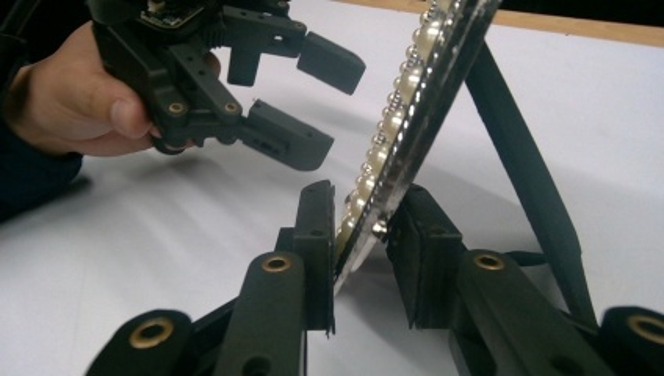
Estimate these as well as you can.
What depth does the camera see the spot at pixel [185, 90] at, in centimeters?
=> about 16.8 cm
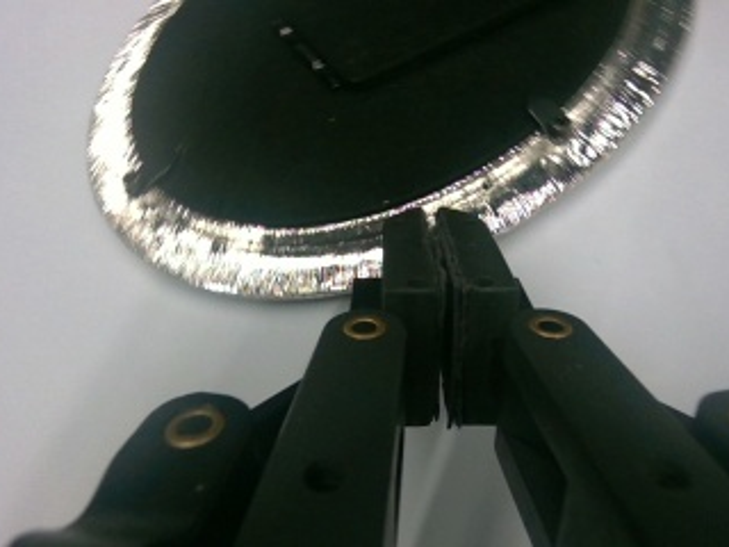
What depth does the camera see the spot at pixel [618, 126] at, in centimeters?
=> about 12.5 cm
